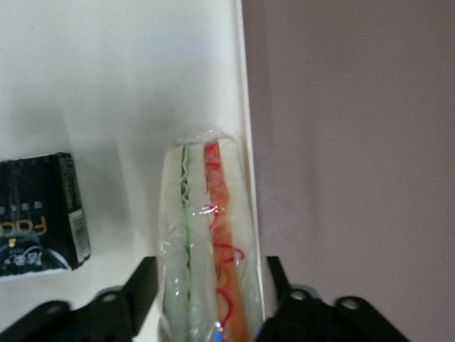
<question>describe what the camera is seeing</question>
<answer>A two-fingered gripper is positioned at a sandwich in clear wrap near the edge of a white surface, with a dark packet off to the left.</answer>
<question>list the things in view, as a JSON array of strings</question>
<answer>["wrapped sandwich", "dark packet with a barcode", "white tray or surface", "gripper fingers"]</answer>
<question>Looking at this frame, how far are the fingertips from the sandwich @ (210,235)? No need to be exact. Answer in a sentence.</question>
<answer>The distance separating the sandwich @ (210,235) from the fingertips is 2 centimetres.</answer>
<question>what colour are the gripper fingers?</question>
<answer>black</answer>
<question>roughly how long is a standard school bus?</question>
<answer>about 11 to 12 m</answer>
